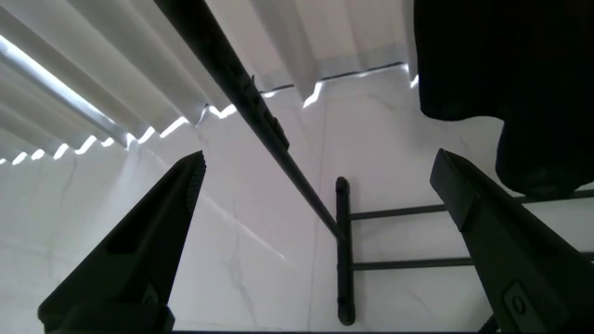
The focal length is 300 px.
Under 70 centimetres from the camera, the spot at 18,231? nope
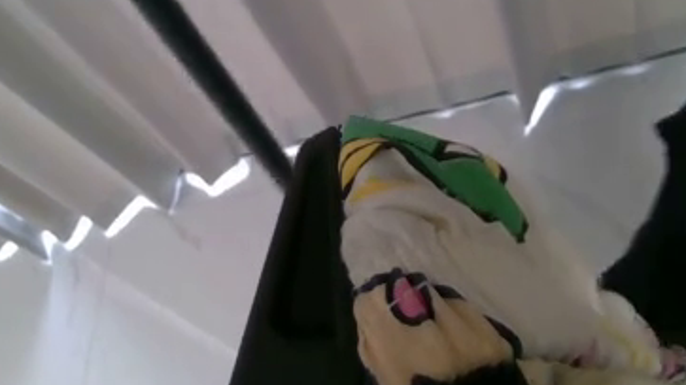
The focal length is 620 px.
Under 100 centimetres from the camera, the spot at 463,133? nope
